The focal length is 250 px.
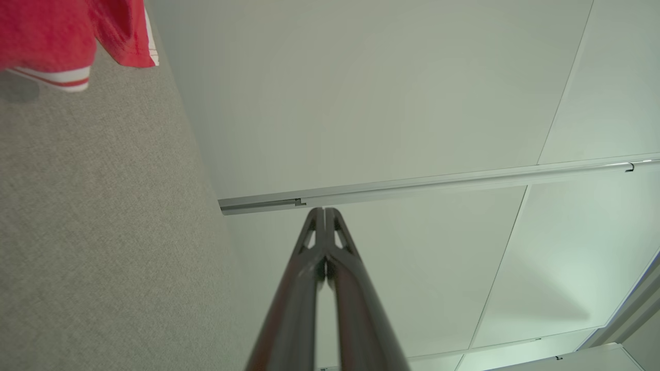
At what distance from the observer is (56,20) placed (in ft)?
0.36

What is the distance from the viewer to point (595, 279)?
1.15 meters

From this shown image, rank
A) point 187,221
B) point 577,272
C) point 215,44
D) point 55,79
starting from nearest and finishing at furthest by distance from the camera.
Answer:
point 55,79 → point 187,221 → point 215,44 → point 577,272

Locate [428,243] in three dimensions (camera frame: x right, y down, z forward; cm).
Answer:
(36.4, 17.9, 93.3)

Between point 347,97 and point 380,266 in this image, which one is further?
point 380,266

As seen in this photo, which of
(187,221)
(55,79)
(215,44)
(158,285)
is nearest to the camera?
(55,79)

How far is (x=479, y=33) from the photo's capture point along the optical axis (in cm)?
57.9

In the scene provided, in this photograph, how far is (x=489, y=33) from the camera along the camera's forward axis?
0.58 m

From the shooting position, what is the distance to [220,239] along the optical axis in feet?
1.38

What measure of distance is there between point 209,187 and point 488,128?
2.402ft

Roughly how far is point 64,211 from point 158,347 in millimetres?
149

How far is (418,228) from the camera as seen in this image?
2.918 feet

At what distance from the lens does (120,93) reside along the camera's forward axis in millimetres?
221

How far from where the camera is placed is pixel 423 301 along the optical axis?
3.636 ft

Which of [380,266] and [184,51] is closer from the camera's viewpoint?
[184,51]

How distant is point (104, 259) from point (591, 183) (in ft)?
4.17

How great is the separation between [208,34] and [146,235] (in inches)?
19.75

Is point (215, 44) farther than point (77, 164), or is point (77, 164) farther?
point (215, 44)

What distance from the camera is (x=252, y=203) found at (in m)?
0.79

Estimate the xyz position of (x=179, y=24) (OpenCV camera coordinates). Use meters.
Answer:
(-0.320, -0.362, 0.522)

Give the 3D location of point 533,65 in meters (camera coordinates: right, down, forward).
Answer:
(0.523, -0.332, 0.627)

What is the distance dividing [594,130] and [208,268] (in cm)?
109.5

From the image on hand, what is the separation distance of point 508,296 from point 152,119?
1.46 meters
